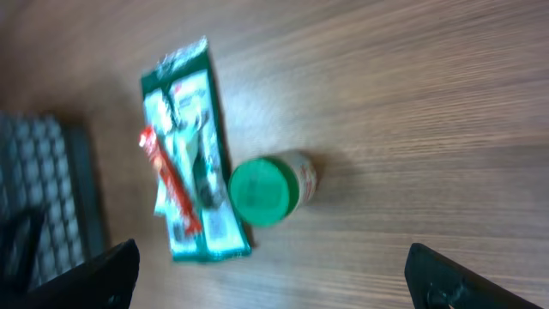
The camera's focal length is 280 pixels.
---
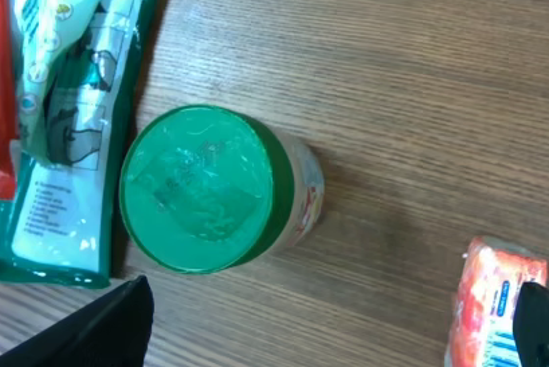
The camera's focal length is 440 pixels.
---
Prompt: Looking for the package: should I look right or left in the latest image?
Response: right

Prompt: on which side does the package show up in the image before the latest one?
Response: left

